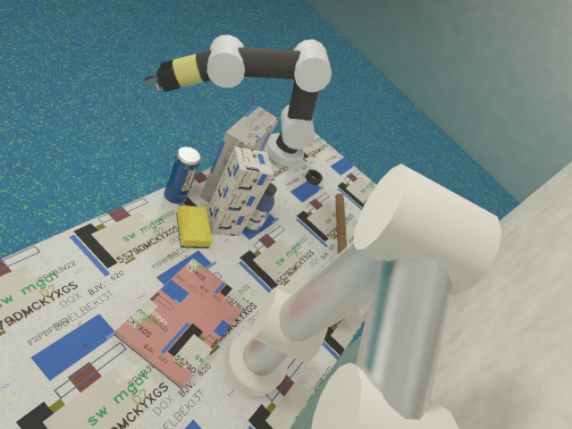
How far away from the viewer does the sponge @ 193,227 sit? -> roughly 857 mm
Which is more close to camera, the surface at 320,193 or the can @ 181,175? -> the can @ 181,175
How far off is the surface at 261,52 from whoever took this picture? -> roughly 989 mm
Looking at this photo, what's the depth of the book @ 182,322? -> roughly 725 mm
